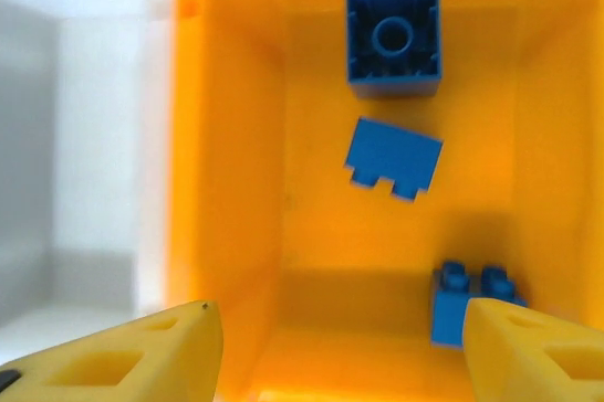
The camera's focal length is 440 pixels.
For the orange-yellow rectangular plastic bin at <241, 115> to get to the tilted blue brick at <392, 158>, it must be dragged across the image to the right.
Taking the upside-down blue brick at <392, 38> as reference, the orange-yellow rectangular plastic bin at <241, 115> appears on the left side in the photo.
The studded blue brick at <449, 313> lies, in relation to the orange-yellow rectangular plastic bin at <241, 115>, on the right side of it in the image.
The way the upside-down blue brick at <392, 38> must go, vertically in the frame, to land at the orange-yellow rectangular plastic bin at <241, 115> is down.
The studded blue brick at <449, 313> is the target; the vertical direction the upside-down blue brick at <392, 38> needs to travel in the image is down.
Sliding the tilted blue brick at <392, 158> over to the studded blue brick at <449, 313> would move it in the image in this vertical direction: down.
